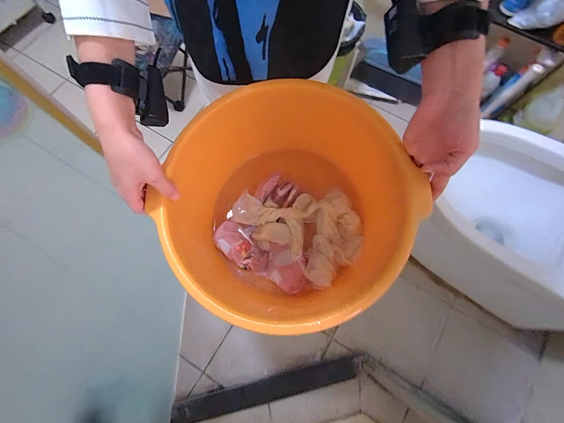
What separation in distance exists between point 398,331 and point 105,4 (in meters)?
1.050

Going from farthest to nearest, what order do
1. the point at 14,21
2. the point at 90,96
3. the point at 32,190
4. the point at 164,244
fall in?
the point at 32,190
the point at 14,21
the point at 164,244
the point at 90,96

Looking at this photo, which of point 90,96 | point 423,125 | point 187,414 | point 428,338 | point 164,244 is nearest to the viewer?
point 90,96

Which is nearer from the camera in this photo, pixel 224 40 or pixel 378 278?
pixel 378 278

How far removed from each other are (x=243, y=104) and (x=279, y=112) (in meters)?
0.067

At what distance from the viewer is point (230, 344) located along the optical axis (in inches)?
34.45

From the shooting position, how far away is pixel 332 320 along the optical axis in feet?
1.068

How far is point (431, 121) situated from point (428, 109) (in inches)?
0.56

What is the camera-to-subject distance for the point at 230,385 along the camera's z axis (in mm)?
845

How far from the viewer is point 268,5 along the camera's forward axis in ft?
1.463

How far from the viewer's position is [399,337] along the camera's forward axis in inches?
35.49

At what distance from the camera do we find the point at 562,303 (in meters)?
0.597

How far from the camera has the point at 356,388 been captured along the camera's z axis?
2.683 feet

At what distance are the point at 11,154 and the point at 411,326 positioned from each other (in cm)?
199.8

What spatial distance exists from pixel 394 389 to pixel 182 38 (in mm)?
1033

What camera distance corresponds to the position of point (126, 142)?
29.6cm

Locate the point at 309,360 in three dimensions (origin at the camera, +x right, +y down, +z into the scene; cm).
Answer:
(8.8, 47.7, 86.2)

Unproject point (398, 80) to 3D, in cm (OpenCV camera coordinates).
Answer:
(49.9, -56.1, 114.4)

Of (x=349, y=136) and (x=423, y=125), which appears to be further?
(x=349, y=136)

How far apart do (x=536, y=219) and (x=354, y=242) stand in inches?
23.51

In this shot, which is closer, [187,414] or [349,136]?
[349,136]

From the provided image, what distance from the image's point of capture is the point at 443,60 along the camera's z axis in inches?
11.27

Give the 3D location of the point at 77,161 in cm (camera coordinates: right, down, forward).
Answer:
(-89.7, -22.0, 116.5)
